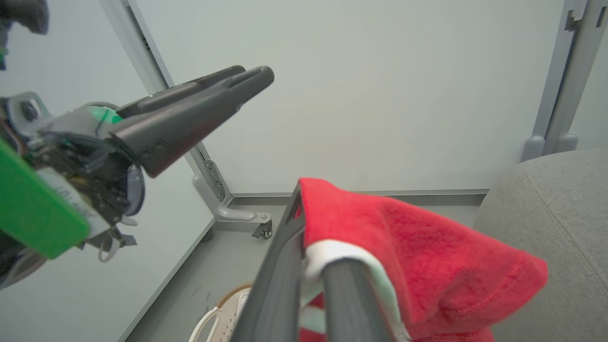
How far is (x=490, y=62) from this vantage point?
481 mm

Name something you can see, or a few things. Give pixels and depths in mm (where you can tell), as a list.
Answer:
- basket [228,296]: 472 mm
- clothing [418,266]
- seat [560,214]: 251 mm

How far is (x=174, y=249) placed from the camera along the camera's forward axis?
658 mm

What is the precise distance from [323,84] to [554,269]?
1.755 ft

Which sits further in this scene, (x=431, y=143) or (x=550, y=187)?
(x=431, y=143)

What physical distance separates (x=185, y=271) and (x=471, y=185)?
0.911 m

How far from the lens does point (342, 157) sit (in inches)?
27.76

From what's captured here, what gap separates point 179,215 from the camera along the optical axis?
680 mm

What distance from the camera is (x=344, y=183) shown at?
0.755m

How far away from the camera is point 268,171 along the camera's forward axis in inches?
31.97

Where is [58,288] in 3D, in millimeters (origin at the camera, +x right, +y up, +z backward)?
(-464, -224, -414)

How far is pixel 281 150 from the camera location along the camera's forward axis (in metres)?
0.747

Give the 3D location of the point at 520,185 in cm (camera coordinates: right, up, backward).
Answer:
(30.7, -2.1, -31.9)

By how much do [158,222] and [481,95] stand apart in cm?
85.8

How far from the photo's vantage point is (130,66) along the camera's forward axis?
0.558 meters

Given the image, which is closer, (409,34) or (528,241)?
(528,241)

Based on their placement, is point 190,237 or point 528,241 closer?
point 528,241

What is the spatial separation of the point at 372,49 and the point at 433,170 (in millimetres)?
370
